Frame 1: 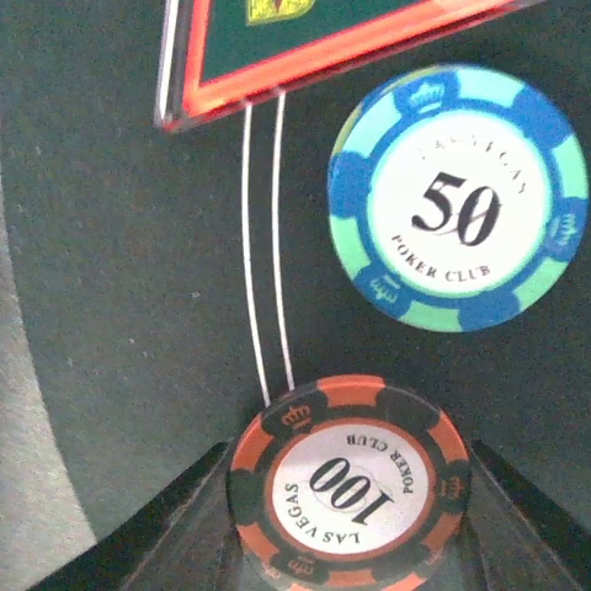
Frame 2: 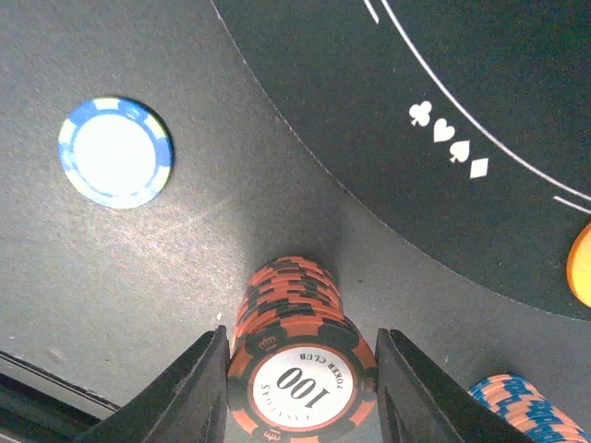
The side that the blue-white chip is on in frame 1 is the right.
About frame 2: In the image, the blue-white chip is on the left.
